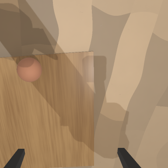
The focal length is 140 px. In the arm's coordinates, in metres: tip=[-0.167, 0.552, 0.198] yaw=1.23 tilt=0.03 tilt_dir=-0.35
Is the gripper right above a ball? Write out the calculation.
Ball: at (29, 69)
Going straight down, the gripper lands at: (69, 80)
Gap right in the image ≈ -0.059 m
Gap up in the image ≈ 0.030 m
Image right, in the arm's axes = (cos(yaw), sin(yaw)) = (cos(1.23), sin(1.23)) = (0.334, 0.942)
Image up, in the arm's axes = (-sin(yaw), cos(yaw)) = (-0.942, 0.334)
Move = gap right × image right + gap up × image up = -0.059 × (0.334, 0.942) + 0.030 × (-0.942, 0.334) = (-0.048, -0.046) m
Goal = tip + move = (-0.167, 0.552) + (-0.048, -0.046) = (-0.215, 0.506) m
Distance to move = √((-0.048)² + (-0.046)²) = 0.066 m
Lined up (within 0.02 m)? 0.066 ≥ 0.02, so no
